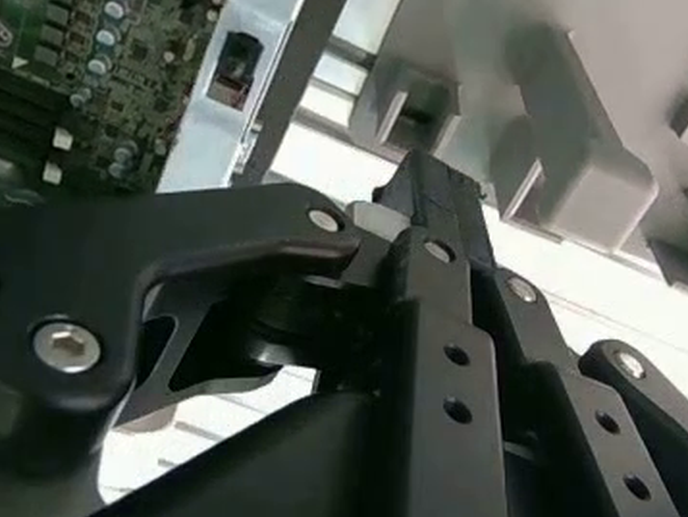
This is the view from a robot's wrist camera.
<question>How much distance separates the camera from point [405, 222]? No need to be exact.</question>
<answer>14cm</answer>
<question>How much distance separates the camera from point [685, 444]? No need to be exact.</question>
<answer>10cm</answer>
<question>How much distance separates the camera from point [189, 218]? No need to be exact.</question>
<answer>10cm</answer>
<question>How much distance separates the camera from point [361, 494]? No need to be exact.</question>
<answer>8cm</answer>
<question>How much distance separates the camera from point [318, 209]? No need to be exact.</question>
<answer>12cm</answer>
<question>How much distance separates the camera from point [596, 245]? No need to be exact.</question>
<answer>24cm</answer>
